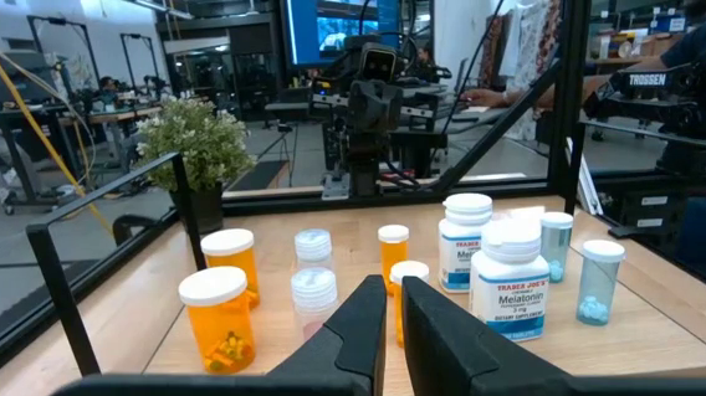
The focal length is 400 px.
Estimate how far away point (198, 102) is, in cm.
61.9
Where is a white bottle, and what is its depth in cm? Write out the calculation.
Location: (511, 268)
Edge pixels: (471, 278), (548, 281)
Apparent size = √((548 - 471)² + (281 - 278)²) = 77 px
Actual size ≈ 5.2 cm
Depth = focal length · actual size / apparent size = 400 · 5.2 / 77 = 27.0 cm
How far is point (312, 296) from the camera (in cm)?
27.5
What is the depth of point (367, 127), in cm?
55.5
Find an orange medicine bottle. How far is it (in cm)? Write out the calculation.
Location: (213, 292)
Edge pixels: (191, 324), (249, 317)
Apparent size = √((249 - 191)² + (324 - 317)²) = 58 px
Actual size ≈ 3.9 cm
Depth = focal length · actual size / apparent size = 400 · 3.9 / 58 = 26.9 cm
